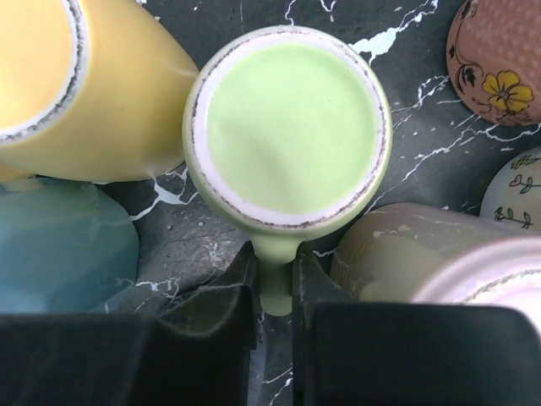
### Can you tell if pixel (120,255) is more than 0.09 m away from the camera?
yes

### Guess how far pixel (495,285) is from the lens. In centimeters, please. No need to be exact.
roughly 9 cm

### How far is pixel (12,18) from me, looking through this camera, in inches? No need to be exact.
roughly 4 in

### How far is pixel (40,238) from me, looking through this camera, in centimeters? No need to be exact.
roughly 14 cm

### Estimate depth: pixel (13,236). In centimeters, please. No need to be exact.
roughly 13 cm

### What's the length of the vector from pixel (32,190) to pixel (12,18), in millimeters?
roughly 80 mm

